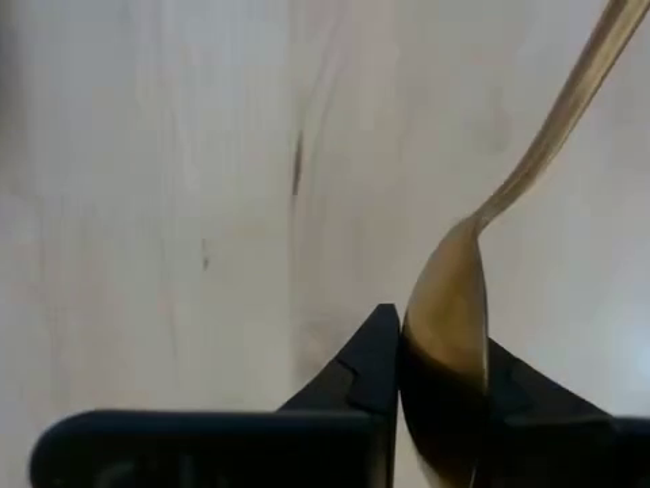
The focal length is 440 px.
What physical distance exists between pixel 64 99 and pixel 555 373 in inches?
9.58

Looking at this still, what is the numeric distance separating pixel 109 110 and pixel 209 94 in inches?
1.45

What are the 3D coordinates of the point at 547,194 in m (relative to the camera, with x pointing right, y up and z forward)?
(0.103, 0.023, 0.195)

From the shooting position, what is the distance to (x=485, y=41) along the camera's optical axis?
18.2cm

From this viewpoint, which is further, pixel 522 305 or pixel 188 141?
pixel 522 305

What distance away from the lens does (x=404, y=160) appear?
18.5 cm

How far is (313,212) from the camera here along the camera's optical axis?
0.183 meters

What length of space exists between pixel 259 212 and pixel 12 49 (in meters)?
0.101

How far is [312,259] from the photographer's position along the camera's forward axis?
0.609ft

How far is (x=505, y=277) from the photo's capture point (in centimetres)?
19.8

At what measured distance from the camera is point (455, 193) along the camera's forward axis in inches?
7.46

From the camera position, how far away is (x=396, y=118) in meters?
0.182

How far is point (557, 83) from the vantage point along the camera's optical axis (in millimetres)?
189

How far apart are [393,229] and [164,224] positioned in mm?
93

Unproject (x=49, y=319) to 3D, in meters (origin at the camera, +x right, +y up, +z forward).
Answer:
(-0.107, -0.029, 0.177)
